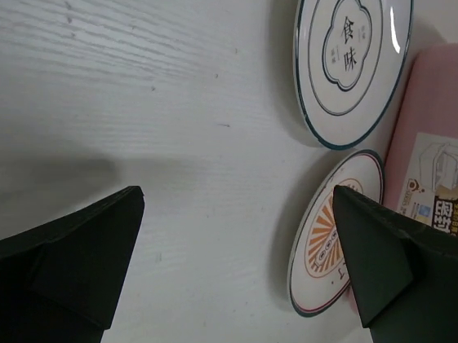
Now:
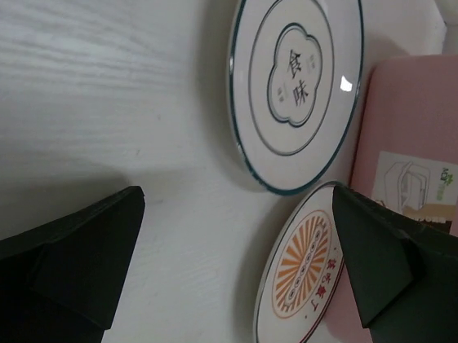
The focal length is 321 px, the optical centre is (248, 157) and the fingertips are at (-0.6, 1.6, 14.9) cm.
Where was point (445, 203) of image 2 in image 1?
out of view
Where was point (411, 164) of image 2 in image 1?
[447, 145]
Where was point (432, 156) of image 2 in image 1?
out of view
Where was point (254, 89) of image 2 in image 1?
[312, 47]
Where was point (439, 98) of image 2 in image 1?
out of view
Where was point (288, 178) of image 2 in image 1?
[334, 135]
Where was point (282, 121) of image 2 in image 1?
[332, 82]
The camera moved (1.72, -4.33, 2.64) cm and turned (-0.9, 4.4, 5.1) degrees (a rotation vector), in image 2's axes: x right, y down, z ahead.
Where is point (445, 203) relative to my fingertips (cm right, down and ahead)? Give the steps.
In image 1: out of view, so can't triangulate
Depth ≈ 30.6 cm
Right of the camera ≈ 19.1 cm
Down from the camera ≈ 4.4 cm
From the fingertips = (right, down, depth) - fingertips = (19.1, 4.4, 30.6) - (-0.6, 1.6, 14.9) = (19.7, 2.8, 15.7) cm
Between the fingers? no
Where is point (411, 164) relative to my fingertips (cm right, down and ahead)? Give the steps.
In image 1: (447, 145)
Lens distortion: small
With the camera's turn undone = (447, 145) rotated by (0.9, -4.4, -5.1) degrees = (413, 125)
Parallax in y = 125 - 164 = -39 px
Pixels from centre = 125 - 157 = -32 px
Depth = (focal length × move down - pixels from centre × move ahead) / parallax = (321 × (-4.33) - (-32) × 2.64) / (-39) = (-1389.93 - (-84.48)) / (-39) = -1305.45 / (-39) = 33.5 cm
Right of the camera = (x - centre x) × depth / focal length = (411 - 248) × 33.5 / 321 = 17.0 cm
Down from the camera = (y - centre y) × depth / focal length = (164 - 157) × 33.5 / 321 = 0.7 cm
From the fingertips = (right, down, depth) - fingertips = (17.0, 0.7, 33.5) - (-0.6, 1.6, 14.9) = (17.6, -0.9, 18.6) cm
Between the fingers? no
